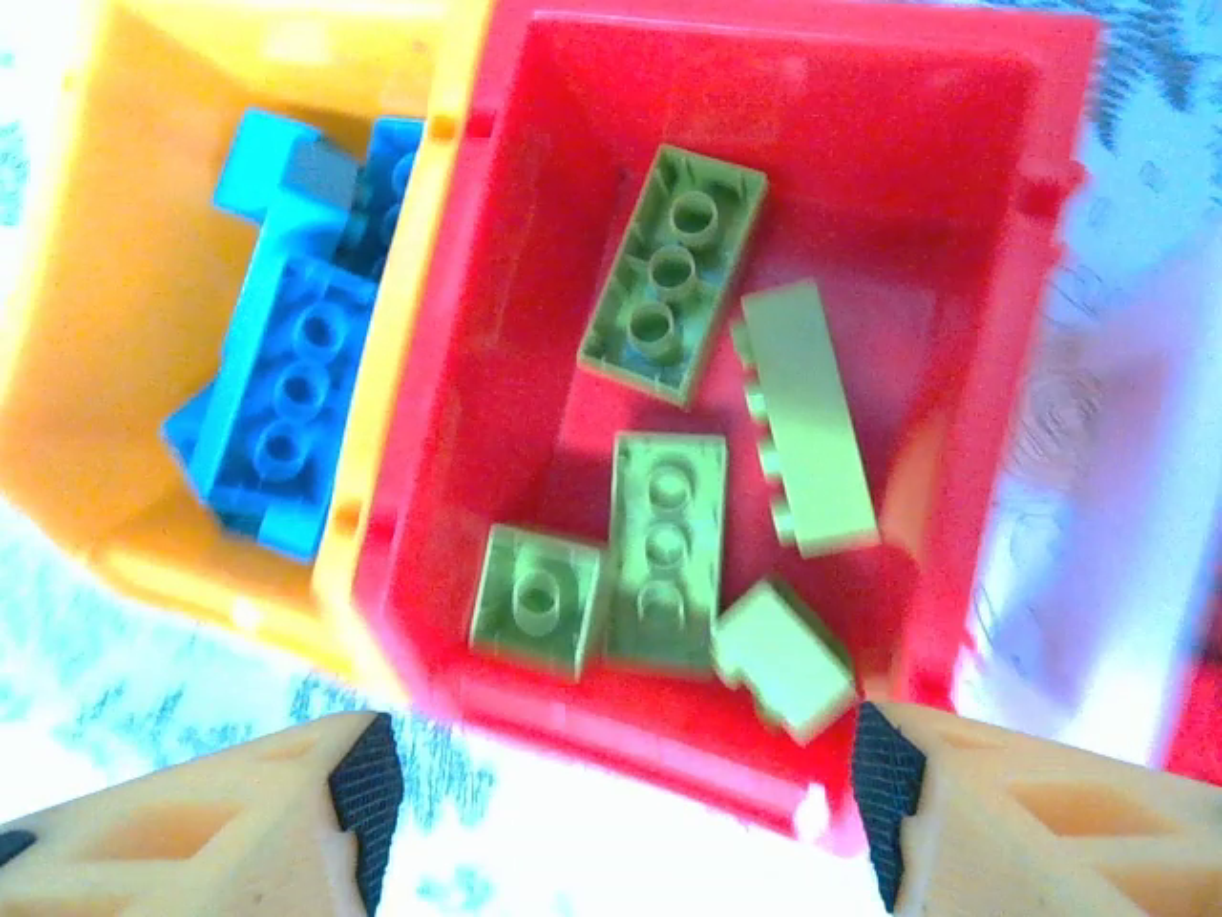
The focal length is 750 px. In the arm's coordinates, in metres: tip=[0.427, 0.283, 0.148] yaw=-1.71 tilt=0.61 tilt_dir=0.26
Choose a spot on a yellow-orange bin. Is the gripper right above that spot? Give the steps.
Yellow-orange bin: at (96, 344)
Where the gripper would land: (723, 644)
Offset right in the image ≈ -0.168 m
Offset up in the image ≈ 0.083 m
Image right, in the arm's axes = (cos(yaw), sin(yaw)) = (cos(-1.71), sin(-1.71)) = (-0.139, -0.990)
Image up, in the arm's axes = (-sin(yaw), cos(yaw)) = (0.990, -0.139)
Move = offset right · image right + offset up · image up = -0.168 · (-0.139, -0.990) + 0.083 · (0.990, -0.139) = (0.106, 0.155) m
Target = tip + move = (0.427, 0.283) + (0.106, 0.155) = (0.533, 0.438) m
Distance to move = √(0.106² + 0.155²) = 0.188 m
Lined up (within 0.02 m)? 0.188 ≥ 0.02, so no
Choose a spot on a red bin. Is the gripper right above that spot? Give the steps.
Red bin: at (898, 249)
Where the gripper would land: (723, 644)
Offset right in the image ≈ 0.049 m
Offset up in the image ≈ 0.105 m
Image right, in the arm's axes = (cos(yaw), sin(yaw)) = (cos(-1.71), sin(-1.71)) = (-0.139, -0.990)
Image up, in the arm's axes = (-sin(yaw), cos(yaw)) = (0.990, -0.139)
Move = offset right · image right + offset up · image up = 0.049 · (-0.139, -0.990) + 0.105 · (0.990, -0.139) = (0.097, -0.063) m
Target = tip + move = (0.427, 0.283) + (0.097, -0.063) = (0.524, 0.220) m
Distance to move = √(0.097² + (-0.063)²) = 0.116 m
Lined up (within 0.02 m)? 0.116 ≥ 0.02, so no
